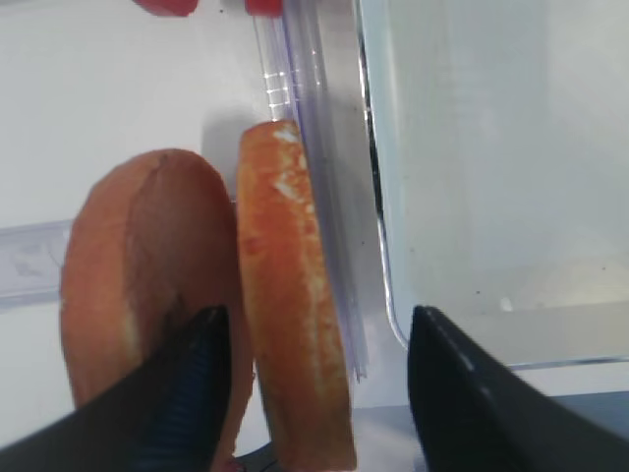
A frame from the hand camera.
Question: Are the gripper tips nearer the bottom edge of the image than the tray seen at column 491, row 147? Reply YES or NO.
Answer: YES.

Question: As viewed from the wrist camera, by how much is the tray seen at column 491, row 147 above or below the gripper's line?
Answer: 0.028 metres up.

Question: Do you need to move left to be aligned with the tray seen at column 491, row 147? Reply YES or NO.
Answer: NO.

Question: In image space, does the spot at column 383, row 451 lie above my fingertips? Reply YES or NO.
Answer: NO.

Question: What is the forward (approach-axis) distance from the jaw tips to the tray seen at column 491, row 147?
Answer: 0.070 metres.

